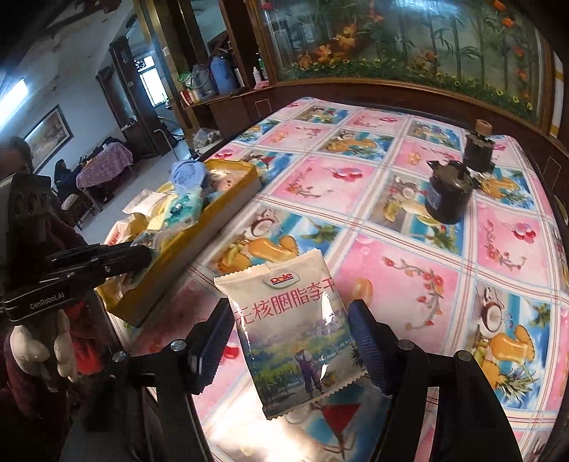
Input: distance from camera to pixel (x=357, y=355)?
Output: 10.8 centimetres
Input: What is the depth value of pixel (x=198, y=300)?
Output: 23.4 centimetres
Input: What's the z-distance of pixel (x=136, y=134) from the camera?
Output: 291.0 centimetres
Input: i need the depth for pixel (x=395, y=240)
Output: 23.0 centimetres
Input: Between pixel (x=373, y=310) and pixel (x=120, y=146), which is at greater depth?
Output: Pixel (x=120, y=146)
